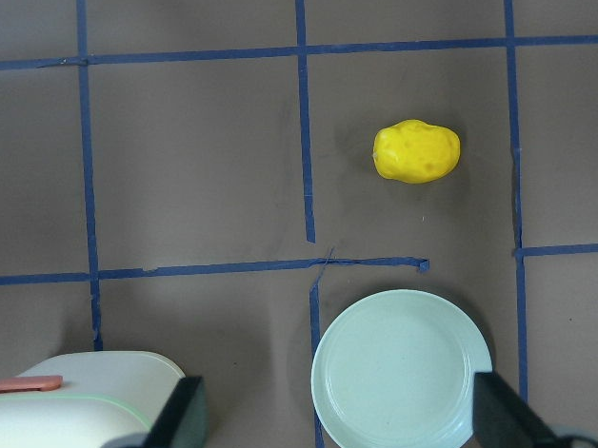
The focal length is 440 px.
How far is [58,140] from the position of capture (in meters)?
0.490

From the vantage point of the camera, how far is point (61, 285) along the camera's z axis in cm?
49.6

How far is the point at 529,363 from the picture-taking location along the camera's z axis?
0.500 meters

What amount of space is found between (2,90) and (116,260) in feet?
0.738

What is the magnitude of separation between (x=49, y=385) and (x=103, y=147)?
254 mm

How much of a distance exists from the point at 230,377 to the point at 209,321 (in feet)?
0.221

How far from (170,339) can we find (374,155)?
0.993 ft

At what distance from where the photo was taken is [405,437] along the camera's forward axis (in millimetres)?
492

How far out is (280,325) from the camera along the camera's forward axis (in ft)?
1.633

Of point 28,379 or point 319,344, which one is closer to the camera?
point 28,379

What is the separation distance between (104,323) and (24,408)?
164 mm

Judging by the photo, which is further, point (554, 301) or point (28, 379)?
point (554, 301)

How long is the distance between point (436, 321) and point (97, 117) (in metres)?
0.437

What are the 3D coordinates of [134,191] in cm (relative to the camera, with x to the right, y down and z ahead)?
(-18.2, -3.6, 49.2)

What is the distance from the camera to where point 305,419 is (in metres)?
0.502

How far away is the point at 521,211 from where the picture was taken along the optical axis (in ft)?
1.623

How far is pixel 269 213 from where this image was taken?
0.493 m

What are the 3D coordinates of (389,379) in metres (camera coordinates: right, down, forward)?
(0.102, 0.175, 0.492)

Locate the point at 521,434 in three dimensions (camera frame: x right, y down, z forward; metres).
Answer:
(0.058, 0.055, 0.113)

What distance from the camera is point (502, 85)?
490mm

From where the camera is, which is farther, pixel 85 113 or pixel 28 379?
pixel 85 113
